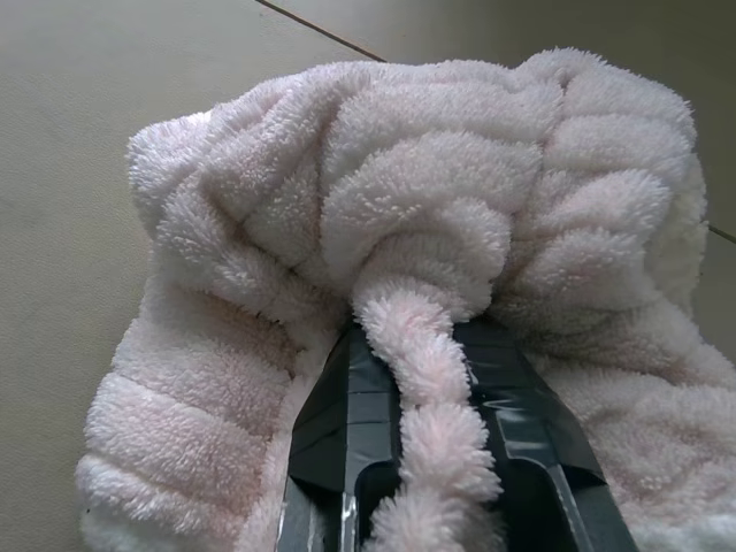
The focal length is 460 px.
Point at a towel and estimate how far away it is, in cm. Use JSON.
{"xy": [407, 200], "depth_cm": 6.8}
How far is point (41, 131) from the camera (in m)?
0.121
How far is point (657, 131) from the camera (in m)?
0.076
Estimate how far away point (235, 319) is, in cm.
8.3
